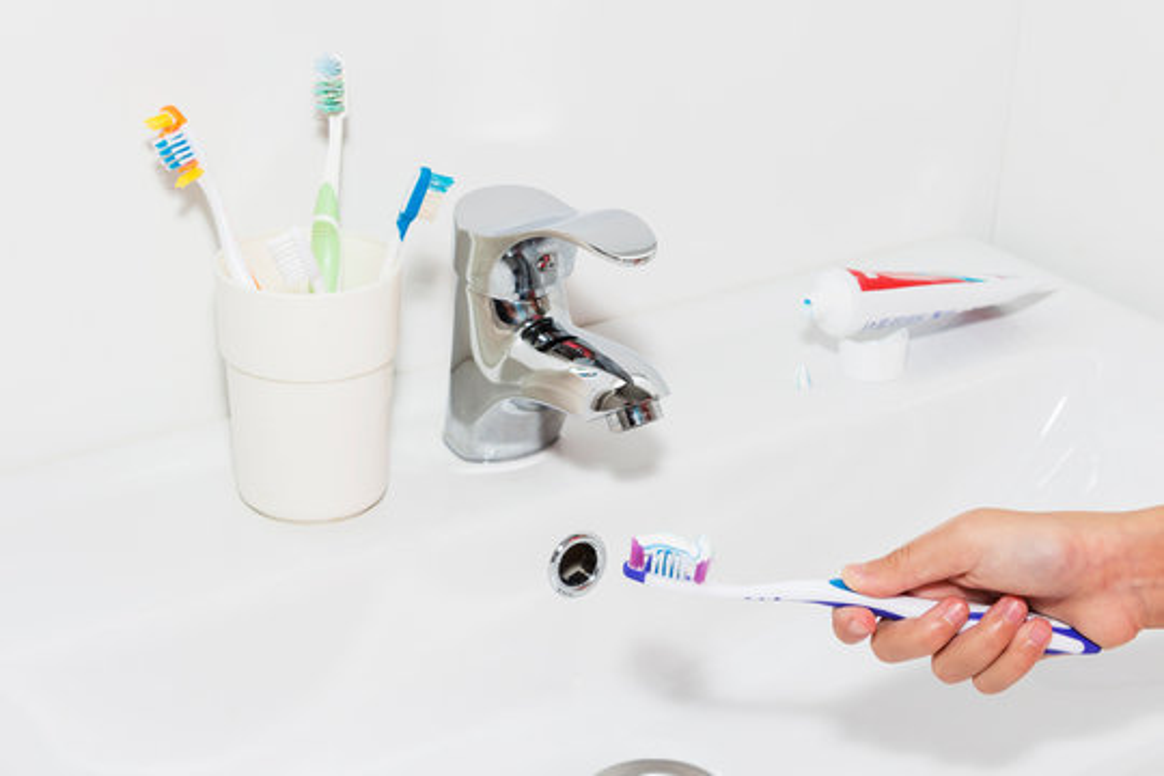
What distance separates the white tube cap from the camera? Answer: 103.2 centimeters
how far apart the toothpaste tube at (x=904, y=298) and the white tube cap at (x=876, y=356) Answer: 3.2 centimeters
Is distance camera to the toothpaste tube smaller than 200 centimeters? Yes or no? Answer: Yes
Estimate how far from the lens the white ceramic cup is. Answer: 87.1 centimeters
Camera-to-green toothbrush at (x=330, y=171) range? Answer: 91.3 centimeters
